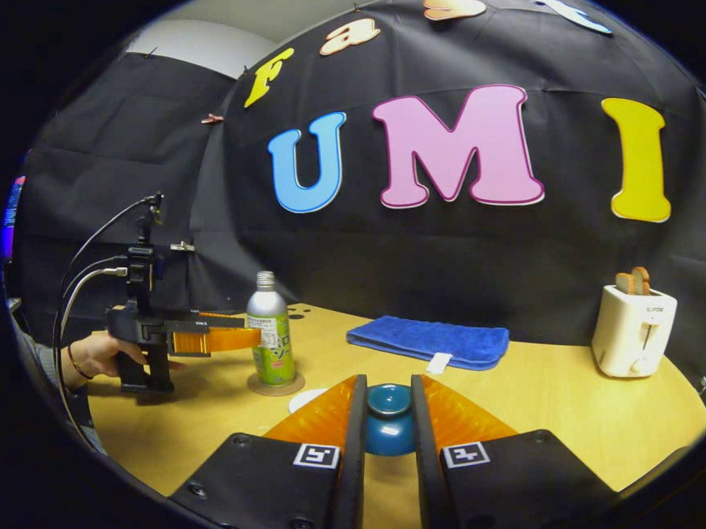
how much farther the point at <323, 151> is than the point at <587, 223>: 37.8 centimetres
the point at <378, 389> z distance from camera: 12.0 centimetres
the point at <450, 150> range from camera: 48.1 centimetres
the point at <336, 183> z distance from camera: 69.8 centimetres
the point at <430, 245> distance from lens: 57.5 centimetres
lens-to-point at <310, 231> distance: 80.0 centimetres
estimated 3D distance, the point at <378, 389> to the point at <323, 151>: 75.2 centimetres
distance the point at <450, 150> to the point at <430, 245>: 25.0 centimetres
